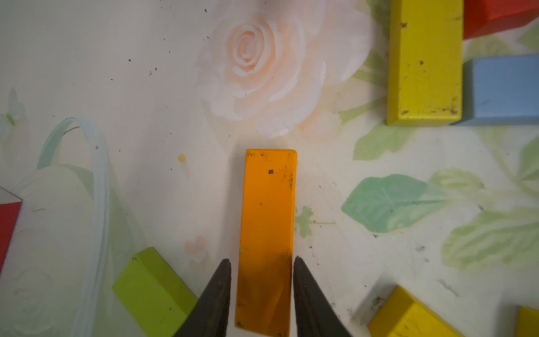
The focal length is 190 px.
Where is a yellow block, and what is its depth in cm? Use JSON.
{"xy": [264, 270], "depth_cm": 9.8}
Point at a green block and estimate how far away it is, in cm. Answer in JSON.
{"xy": [152, 291], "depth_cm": 12.4}
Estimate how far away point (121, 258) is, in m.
0.145
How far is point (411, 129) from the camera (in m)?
0.113
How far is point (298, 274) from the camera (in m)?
0.084
